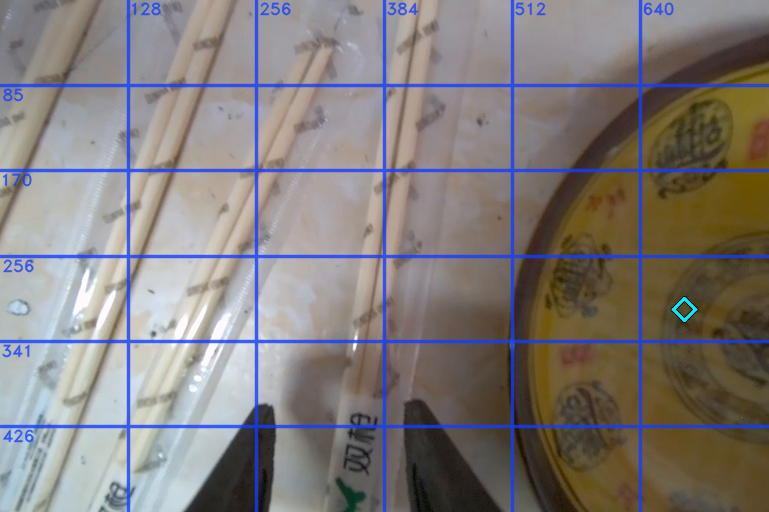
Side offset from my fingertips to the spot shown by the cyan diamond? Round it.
10 centimetres to the right
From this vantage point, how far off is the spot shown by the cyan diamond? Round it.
10 centimetres
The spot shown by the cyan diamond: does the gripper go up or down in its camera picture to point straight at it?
up
